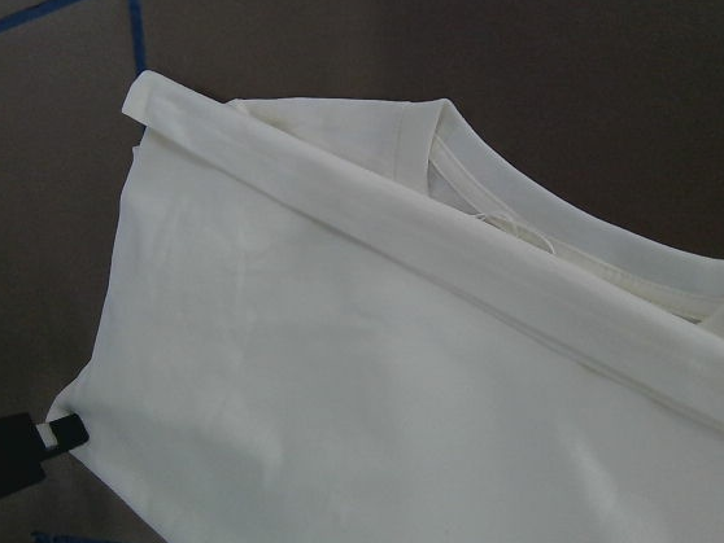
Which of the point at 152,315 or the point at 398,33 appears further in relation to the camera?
the point at 152,315

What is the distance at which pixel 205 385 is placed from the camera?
1.252ft

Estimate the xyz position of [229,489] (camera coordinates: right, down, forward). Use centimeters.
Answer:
(-8.2, 13.4, 37.5)

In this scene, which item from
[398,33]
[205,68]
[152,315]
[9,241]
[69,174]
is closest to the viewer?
[398,33]

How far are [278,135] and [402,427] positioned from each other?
7.09 inches

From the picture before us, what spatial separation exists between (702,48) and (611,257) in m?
0.101

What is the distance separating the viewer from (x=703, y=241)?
0.867 feet

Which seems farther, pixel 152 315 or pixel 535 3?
pixel 152 315

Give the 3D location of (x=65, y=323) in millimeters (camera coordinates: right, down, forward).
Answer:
(-214, 37, 442)

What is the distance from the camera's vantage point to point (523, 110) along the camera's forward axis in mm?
295

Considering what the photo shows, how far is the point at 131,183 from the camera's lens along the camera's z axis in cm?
40.2

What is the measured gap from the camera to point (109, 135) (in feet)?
1.345

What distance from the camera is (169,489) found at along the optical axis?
39.7 centimetres

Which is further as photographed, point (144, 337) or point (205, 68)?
point (144, 337)

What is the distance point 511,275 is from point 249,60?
0.662 ft

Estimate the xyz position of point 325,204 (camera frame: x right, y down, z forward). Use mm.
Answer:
(-21, -38, 336)

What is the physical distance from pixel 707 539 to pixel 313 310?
0.731 ft

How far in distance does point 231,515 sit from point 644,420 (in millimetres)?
247

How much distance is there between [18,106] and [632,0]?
1.365 feet

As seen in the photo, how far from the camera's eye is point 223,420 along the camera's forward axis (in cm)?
37.4

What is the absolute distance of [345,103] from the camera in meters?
0.333

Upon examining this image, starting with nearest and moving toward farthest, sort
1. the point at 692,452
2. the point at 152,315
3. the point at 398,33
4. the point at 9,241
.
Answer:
the point at 692,452
the point at 398,33
the point at 152,315
the point at 9,241

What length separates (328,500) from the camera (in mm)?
344
